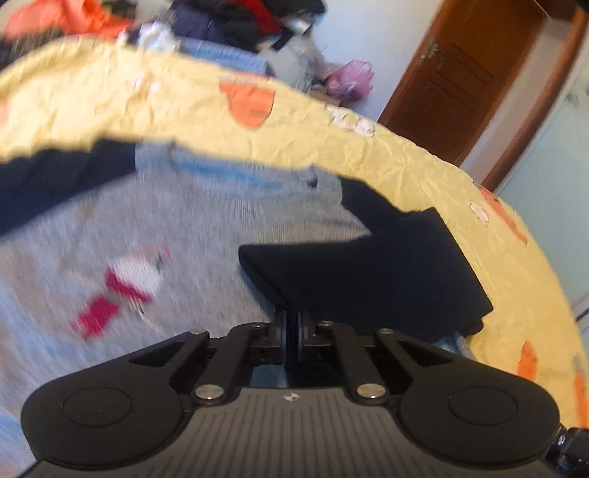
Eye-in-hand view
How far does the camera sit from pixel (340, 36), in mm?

1570 mm

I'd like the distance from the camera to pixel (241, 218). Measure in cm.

21.2 cm

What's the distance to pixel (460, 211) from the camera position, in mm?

384 mm

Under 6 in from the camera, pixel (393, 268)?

No

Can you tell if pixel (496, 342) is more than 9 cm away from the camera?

Yes

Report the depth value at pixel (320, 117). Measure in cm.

40.5 cm

